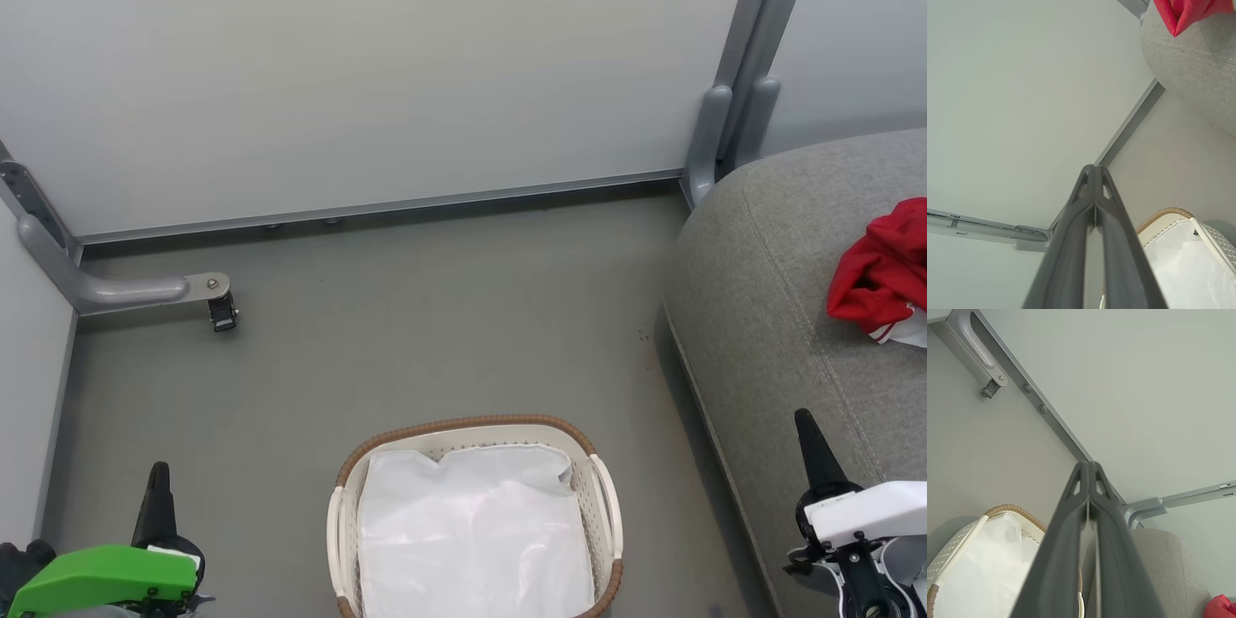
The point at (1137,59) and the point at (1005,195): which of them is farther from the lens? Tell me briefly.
The point at (1005,195) is further.
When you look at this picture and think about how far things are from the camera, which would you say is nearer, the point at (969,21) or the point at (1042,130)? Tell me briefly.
The closer one is the point at (969,21).
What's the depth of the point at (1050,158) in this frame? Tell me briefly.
Somewhere near 79.6 centimetres.
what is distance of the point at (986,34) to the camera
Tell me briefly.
About 54.4 centimetres from the camera.
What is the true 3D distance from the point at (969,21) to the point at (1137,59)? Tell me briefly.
About 47.5 centimetres apart.
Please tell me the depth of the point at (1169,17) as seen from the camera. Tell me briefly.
Somewhere near 18.2 centimetres.
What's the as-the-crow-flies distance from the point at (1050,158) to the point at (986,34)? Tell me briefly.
The distance is about 43.5 centimetres.
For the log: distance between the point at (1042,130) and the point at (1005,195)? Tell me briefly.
Roughly 33.1 centimetres.
